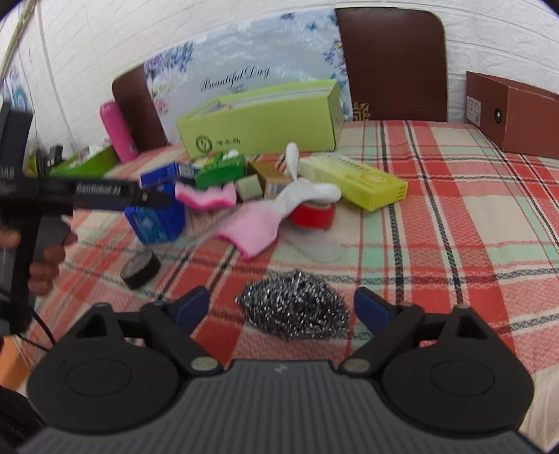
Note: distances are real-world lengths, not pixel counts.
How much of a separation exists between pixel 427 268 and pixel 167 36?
69.9 centimetres

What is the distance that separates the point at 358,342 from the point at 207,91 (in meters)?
0.581

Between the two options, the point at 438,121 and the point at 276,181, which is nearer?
the point at 276,181

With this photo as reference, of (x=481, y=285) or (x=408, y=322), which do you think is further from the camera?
(x=481, y=285)

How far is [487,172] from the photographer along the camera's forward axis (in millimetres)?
265

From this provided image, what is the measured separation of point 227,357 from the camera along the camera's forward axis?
0.542ft

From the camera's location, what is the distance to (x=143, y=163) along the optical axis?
57.1 cm

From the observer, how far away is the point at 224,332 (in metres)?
0.182

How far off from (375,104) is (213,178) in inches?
14.31

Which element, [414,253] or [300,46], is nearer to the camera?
[414,253]

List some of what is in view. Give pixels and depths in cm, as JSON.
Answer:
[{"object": "steel scourer", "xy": [297, 304], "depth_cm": 16.5}]

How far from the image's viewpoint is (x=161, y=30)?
45.9cm

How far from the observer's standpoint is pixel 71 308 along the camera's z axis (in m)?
0.224

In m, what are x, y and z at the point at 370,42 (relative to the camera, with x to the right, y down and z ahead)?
(0.171, -0.348, 0.380)

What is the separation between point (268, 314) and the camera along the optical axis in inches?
6.63

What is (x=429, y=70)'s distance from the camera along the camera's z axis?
0.374 m

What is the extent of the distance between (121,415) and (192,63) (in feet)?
2.077

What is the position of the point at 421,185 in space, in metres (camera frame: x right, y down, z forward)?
(0.170, -0.048, 0.277)
